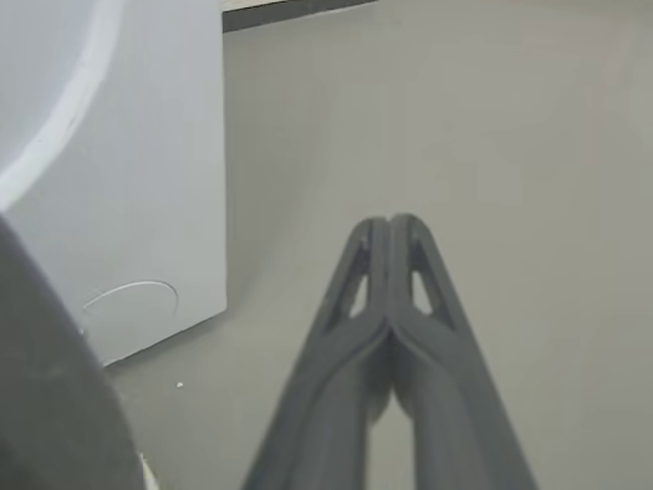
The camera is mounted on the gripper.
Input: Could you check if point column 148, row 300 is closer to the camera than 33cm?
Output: No
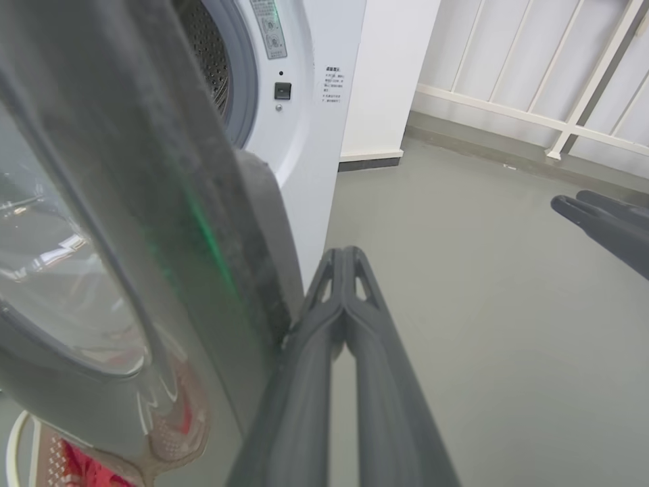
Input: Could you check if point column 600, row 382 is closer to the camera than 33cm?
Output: No
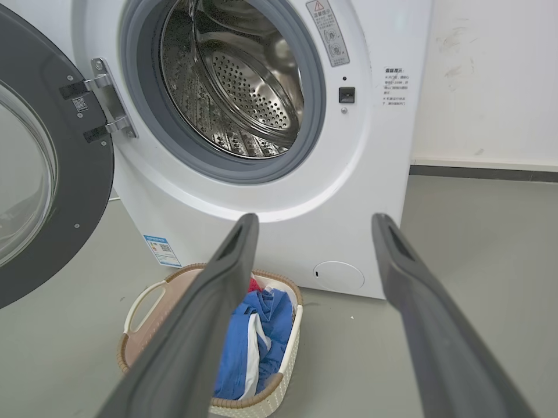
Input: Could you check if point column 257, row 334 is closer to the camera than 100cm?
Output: Yes
